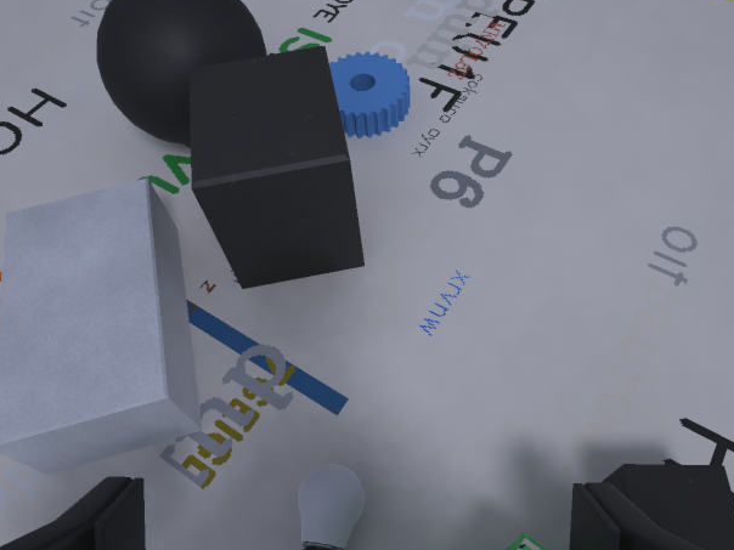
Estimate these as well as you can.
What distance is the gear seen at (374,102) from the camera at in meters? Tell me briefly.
Close to 0.247 m.

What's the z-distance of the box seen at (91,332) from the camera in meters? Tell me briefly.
Around 0.175 m.

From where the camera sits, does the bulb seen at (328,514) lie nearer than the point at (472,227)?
yes

